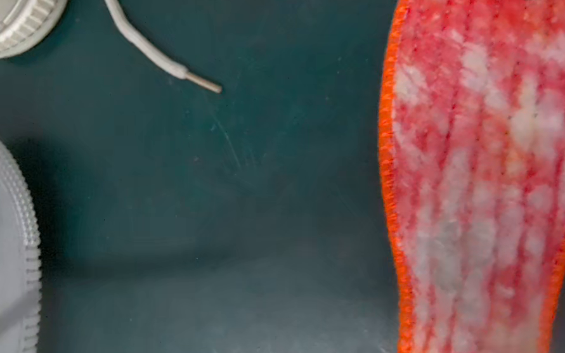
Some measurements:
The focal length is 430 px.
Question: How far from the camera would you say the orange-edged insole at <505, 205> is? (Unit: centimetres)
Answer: 14.1

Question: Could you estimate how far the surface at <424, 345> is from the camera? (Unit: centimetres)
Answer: 14.9

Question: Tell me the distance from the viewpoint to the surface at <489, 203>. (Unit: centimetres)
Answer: 14.2

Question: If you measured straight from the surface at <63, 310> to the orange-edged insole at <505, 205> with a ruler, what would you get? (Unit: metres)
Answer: 0.206

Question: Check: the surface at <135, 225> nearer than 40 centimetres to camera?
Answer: yes

